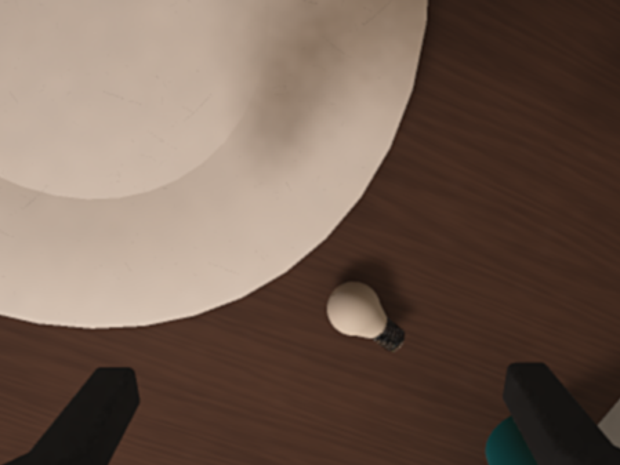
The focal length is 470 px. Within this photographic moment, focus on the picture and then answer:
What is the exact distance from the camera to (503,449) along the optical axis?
22.9 cm

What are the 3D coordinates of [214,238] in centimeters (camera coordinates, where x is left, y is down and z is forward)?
(3.7, 0.2, 18.6)

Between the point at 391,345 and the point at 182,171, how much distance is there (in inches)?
4.41

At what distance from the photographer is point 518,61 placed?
173mm

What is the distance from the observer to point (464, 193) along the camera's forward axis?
19.3cm

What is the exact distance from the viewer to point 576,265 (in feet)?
0.678

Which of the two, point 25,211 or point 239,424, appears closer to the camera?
point 25,211

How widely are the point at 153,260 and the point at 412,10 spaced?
13.2cm

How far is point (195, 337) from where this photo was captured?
0.217 metres

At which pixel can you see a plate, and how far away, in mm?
[173,127], 177 mm

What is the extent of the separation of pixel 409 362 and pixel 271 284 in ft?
0.254

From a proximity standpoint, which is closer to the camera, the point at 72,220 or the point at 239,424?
the point at 72,220

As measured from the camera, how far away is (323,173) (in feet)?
0.573

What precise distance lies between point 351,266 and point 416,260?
28 mm

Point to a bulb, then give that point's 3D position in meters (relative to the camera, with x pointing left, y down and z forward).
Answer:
(363,315), at (-0.022, 0.033, 0.189)

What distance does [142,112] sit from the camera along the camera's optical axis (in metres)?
0.174

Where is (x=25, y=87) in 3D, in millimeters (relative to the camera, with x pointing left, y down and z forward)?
(101, -51, 170)

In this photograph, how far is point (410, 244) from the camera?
0.661ft

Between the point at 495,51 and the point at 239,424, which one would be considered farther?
the point at 239,424
